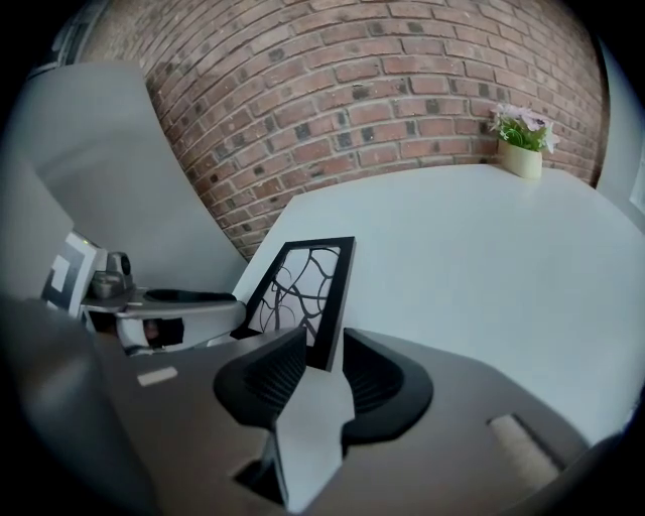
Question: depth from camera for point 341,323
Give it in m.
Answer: 0.126 m

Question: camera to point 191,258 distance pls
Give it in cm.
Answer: 38.3 cm

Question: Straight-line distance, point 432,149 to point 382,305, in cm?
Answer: 46.8 cm

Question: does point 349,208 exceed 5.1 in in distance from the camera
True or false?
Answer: true

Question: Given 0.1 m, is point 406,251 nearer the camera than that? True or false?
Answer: false

